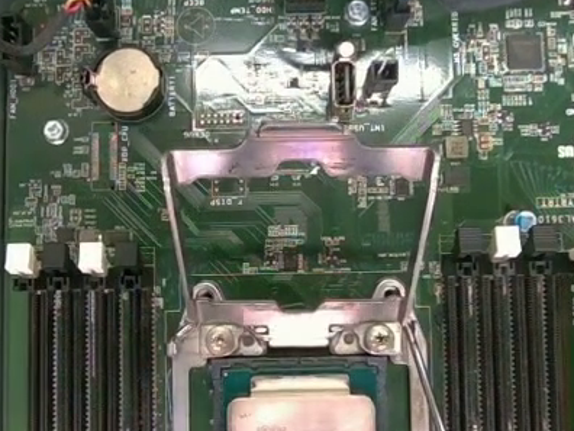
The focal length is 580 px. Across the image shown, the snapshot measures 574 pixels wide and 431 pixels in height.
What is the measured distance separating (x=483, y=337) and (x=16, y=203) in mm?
147

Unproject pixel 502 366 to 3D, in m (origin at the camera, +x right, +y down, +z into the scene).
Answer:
(0.063, 0.044, 0.169)

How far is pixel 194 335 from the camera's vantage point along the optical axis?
0.169 m

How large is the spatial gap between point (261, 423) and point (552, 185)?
0.113 m

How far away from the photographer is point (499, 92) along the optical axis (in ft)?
0.590

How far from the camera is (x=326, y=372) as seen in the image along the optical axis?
6.51 inches

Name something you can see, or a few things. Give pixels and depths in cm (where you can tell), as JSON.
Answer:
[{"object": "thin wire locking lever", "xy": [431, 411]}, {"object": "coin battery", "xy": [128, 80], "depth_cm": 17.4}, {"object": "cpu cover", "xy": [300, 153], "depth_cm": 17.7}]

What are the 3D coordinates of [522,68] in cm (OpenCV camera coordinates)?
(7.3, -4.5, 18.0)

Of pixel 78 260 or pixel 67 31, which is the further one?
pixel 67 31

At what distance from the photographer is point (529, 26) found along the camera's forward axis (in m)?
0.182

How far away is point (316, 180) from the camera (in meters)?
0.177

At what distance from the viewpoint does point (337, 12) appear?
182 mm

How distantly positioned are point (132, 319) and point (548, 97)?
0.144m

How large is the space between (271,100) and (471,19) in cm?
6.8

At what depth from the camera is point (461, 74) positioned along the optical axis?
0.592ft

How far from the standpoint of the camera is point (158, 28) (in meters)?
0.182
